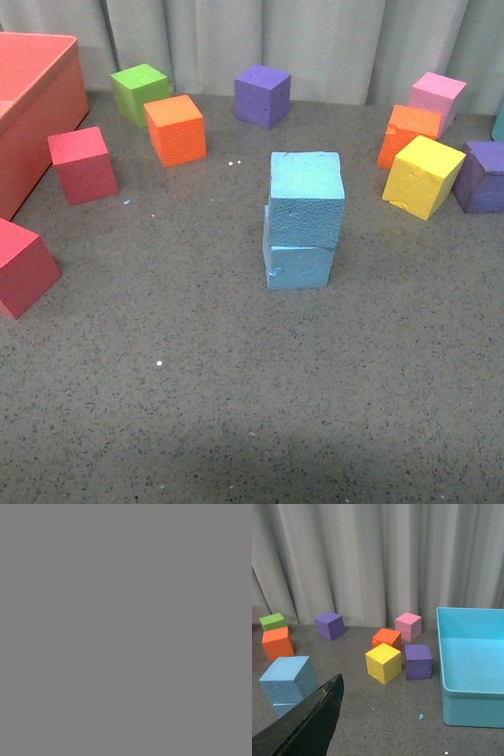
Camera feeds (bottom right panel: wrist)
Sideways move to line up with the turquoise bin at column 491, row 685, please. right: 180mm
Project the fingertip-to-turquoise bin at column 491, row 685 vector onto the approach axis: how long is it? 273mm
Up or down in the image to point at the turquoise bin at column 491, row 685? down
